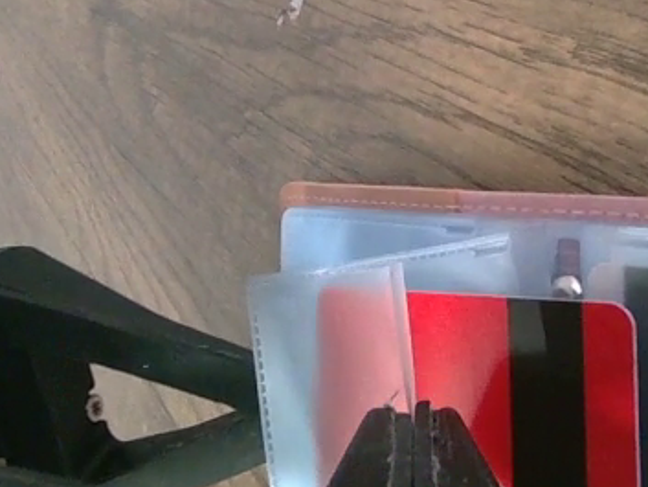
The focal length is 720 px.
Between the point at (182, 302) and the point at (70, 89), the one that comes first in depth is the point at (182, 302).
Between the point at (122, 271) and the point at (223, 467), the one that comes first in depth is the point at (223, 467).
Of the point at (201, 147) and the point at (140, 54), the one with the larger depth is the point at (140, 54).
